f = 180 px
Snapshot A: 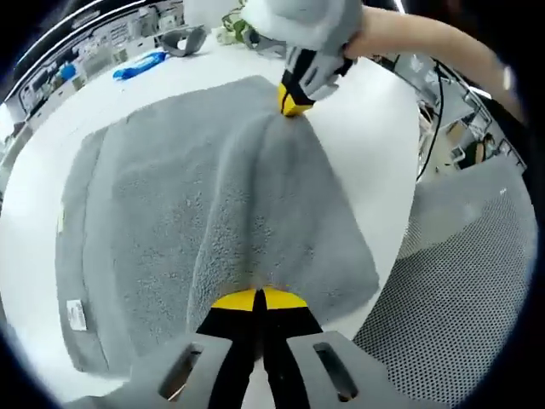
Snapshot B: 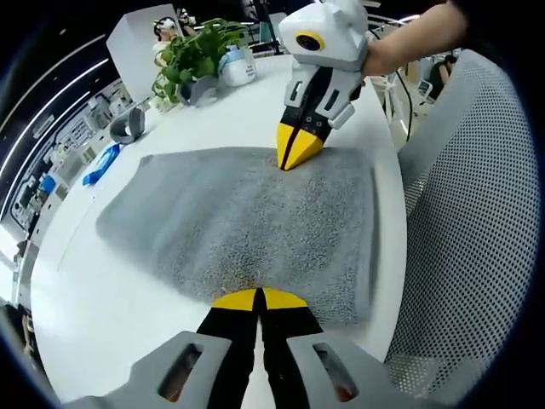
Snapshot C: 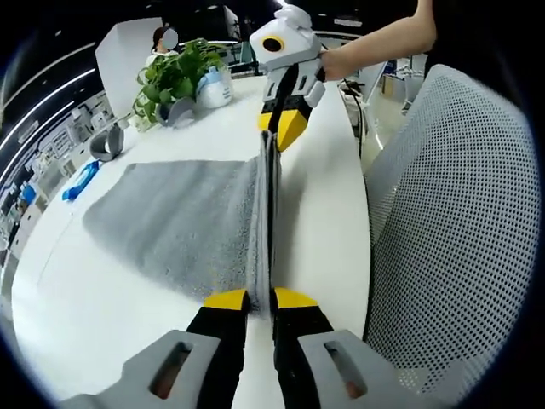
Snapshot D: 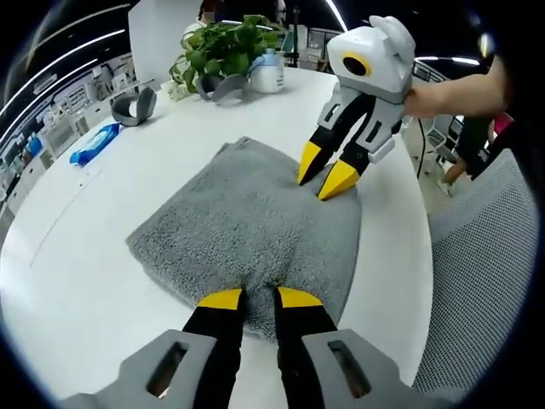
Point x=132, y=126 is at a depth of 38.1 centimetres.
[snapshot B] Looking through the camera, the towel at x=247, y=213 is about 16.0 centimetres away.
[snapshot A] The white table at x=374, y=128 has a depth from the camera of 26.2 centimetres.
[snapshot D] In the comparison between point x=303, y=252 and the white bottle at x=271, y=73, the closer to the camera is point x=303, y=252.
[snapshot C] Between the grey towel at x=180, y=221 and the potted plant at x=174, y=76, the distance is 54.1 centimetres.
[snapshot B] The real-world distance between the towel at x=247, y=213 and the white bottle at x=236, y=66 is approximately 55.4 centimetres.
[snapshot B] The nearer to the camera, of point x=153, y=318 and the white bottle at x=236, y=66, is point x=153, y=318.
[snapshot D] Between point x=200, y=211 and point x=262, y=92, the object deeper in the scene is point x=262, y=92.
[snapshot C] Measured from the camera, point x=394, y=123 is 208.8 centimetres away.
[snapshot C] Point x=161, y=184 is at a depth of 23.6 centimetres.
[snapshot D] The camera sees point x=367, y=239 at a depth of 16.7 centimetres.
